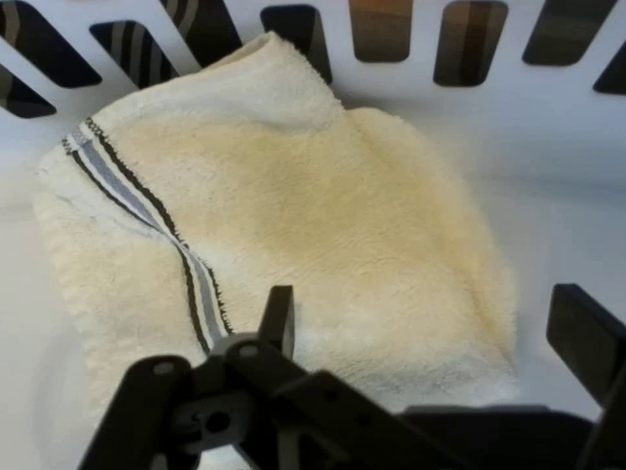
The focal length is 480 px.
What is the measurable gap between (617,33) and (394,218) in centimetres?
9.9

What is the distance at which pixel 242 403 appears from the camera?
114mm

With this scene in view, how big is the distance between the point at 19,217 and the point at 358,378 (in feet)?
0.61

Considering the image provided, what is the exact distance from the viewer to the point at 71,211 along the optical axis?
0.22 m

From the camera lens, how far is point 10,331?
0.789 feet

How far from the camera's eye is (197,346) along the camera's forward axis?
0.19m

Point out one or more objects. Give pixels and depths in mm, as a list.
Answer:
- cream towel (319, 216): 186 mm
- basket (535, 144): 207 mm

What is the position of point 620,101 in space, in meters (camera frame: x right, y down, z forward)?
(0.125, -0.054, 0.190)

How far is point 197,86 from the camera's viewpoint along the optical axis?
0.18 meters

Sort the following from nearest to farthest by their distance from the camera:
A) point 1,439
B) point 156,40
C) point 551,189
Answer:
point 156,40, point 551,189, point 1,439

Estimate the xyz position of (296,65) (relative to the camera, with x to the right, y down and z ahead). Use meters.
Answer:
(-0.006, -0.063, 0.180)

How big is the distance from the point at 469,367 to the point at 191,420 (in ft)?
0.37

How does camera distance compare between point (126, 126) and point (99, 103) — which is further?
point (99, 103)

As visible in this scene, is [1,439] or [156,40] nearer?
[156,40]

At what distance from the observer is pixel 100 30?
0.18m

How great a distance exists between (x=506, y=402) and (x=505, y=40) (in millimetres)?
139

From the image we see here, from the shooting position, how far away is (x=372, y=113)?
20.5cm

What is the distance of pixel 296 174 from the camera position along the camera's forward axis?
191 millimetres
